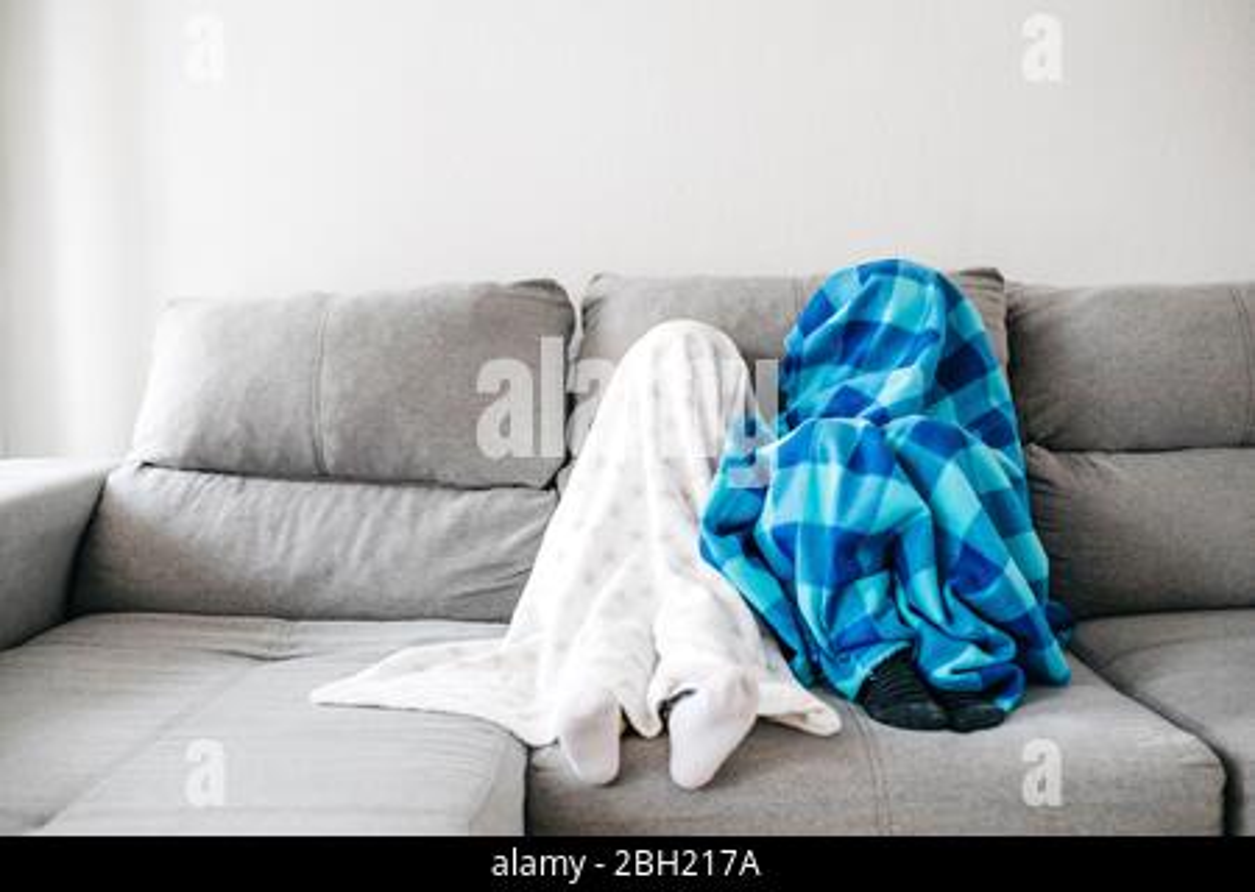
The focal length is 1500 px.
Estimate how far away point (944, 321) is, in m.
1.930
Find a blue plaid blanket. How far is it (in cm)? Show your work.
Pixel: (891, 494)
Edge pixels: (840, 271), (935, 684)
Size in the image = √((935 - 840)² + (684 - 271)²) = 424 px
Real size ≈ 50.1 cm
Depth = focal length · real size / size in the image = 1500 · 50.1 / 424 = 177.2 cm
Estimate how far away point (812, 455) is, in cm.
177.6
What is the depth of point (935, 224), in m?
2.373
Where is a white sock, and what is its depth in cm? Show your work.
Pixel: (712, 726)
Edge pixels: (676, 781), (743, 673)
Size in the image = √((743 - 676)² + (781 - 673)²) = 127 px
Real size ≈ 13.1 cm
Depth = focal length · real size / size in the image = 1500 · 13.1 / 127 = 154.7 cm
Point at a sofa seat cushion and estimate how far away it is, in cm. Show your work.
Pixel: (918, 779)
Edge pixels: (528, 801), (1214, 762)
Size in the image = √((1214 - 528)² + (801 - 762)²) = 687 px
Real size ≈ 71.6 cm
Depth = focal length · real size / size in the image = 1500 · 71.6 / 687 = 156.3 cm
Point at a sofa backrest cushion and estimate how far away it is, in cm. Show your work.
Pixel: (336, 461)
Edge pixels: (85, 539), (559, 394)
Size in the image = √((559 - 85)² + (539 - 394)²) = 496 px
Real size ≈ 68.9 cm
Depth = focal length · real size / size in the image = 1500 · 68.9 / 496 = 208.4 cm
